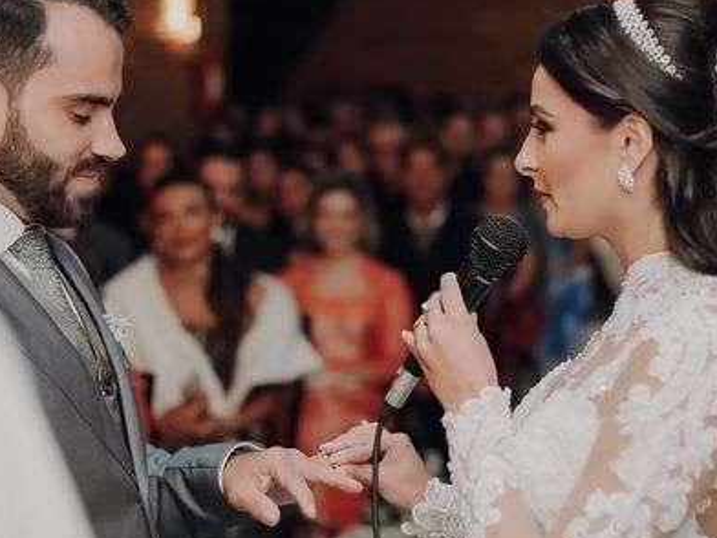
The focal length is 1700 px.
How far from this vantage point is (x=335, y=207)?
19.0ft

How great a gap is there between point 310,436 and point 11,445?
4.79 m

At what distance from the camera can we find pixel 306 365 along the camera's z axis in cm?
531

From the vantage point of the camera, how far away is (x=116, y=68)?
218cm

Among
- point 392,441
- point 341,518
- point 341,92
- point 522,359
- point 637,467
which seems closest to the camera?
point 637,467

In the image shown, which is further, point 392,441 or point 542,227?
point 542,227

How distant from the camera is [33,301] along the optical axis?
80.3 inches

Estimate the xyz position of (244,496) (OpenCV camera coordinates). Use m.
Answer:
(-0.15, 0.30, 2.24)

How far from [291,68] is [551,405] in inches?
593

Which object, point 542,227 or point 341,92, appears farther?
point 341,92

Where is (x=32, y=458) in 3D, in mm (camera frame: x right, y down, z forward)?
(-145, 84, 762)

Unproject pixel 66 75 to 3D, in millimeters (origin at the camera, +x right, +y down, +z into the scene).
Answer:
(-358, -237, 2115)

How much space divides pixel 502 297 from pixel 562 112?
5138mm

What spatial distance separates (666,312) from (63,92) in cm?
79

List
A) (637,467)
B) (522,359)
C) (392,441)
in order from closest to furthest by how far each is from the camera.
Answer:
(637,467) → (392,441) → (522,359)

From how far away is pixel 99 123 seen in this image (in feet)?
7.05

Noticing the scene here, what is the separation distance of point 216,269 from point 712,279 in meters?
3.38

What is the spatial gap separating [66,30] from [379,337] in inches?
142

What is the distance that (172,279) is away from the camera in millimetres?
5275

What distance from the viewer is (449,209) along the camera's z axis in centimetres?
752

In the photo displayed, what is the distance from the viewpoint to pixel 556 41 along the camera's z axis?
2176 mm

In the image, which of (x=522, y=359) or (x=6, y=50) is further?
(x=522, y=359)

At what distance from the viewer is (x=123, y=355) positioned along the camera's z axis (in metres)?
2.23
